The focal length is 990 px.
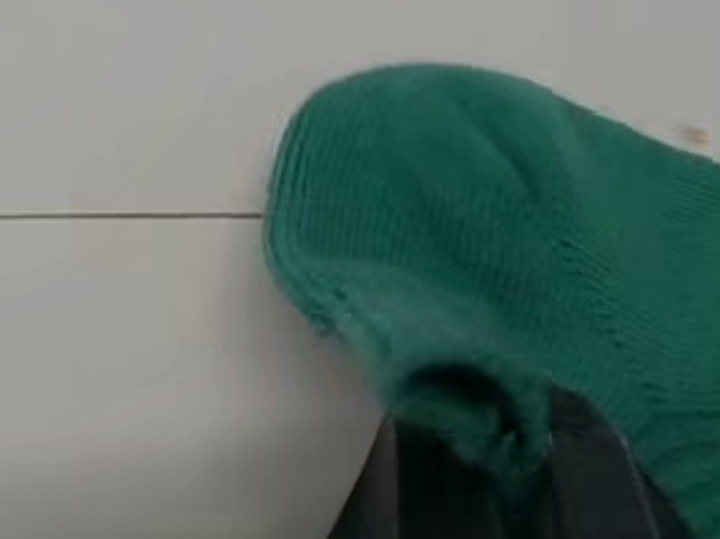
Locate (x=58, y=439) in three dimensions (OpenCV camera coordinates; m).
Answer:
(-0.029, 0.017, 0.098)

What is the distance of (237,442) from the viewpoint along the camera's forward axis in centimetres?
10.0

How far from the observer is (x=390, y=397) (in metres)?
0.074

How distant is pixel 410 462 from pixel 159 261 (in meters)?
0.054

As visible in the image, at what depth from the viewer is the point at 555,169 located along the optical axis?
4.61 inches

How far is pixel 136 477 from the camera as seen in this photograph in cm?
9.6

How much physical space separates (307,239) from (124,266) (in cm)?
2.1

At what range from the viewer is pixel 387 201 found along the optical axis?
11.1cm

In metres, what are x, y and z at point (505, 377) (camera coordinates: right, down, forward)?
(0.011, 0.008, 0.073)

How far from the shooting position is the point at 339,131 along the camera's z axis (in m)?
0.115

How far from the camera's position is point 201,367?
0.105 metres

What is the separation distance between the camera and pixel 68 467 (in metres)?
0.096

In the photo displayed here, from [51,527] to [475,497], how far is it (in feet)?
0.149

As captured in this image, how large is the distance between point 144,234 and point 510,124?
0.045m

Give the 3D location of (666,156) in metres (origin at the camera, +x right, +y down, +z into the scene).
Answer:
(0.039, -0.014, 0.128)

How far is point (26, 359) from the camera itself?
0.104 meters

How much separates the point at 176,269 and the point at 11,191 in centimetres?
2.0

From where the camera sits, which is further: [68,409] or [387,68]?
[387,68]
